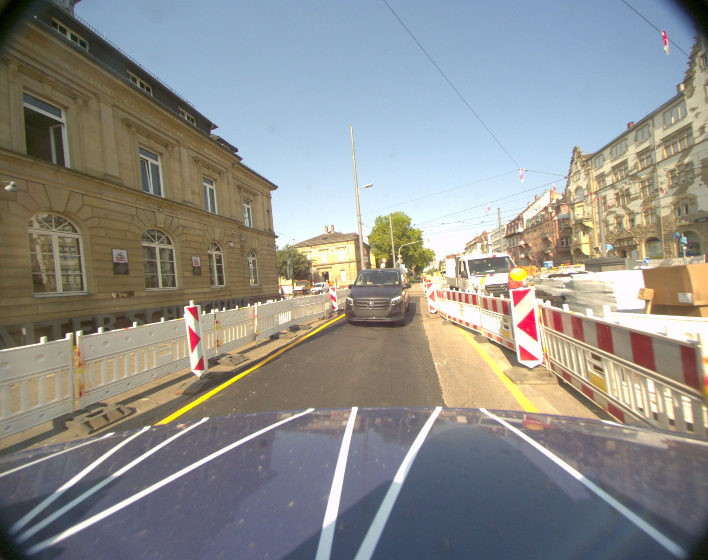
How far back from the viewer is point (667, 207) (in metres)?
29.3

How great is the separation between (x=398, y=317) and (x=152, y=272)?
10.9m

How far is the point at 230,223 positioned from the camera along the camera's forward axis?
15501 millimetres

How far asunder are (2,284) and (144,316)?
375cm

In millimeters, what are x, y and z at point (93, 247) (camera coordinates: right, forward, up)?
(-9444, 8973, 1275)

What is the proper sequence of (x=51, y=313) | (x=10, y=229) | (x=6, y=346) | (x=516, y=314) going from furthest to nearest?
(x=51, y=313) → (x=10, y=229) → (x=6, y=346) → (x=516, y=314)

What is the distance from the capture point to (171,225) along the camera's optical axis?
11.9 meters

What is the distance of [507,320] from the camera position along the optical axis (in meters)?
4.24

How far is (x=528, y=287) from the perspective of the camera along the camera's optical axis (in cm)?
905

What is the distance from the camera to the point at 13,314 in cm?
708

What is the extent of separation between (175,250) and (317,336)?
31.8 ft

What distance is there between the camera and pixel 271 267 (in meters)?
20.6

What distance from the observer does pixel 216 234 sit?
14.4m

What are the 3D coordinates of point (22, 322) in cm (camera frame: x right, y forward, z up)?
(-969, 724, -117)

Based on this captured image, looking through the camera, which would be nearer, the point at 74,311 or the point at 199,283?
the point at 74,311

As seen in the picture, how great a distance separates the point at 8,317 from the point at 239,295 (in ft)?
30.7

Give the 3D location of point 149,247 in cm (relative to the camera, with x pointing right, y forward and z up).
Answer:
(-923, 1112, 156)

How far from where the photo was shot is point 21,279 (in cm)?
726

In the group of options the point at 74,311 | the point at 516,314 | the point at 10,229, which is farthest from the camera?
the point at 74,311

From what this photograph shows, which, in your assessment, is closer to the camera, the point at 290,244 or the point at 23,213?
the point at 23,213

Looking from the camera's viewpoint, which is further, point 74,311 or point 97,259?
point 97,259

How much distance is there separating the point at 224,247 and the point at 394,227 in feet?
144

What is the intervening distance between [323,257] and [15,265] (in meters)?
42.8
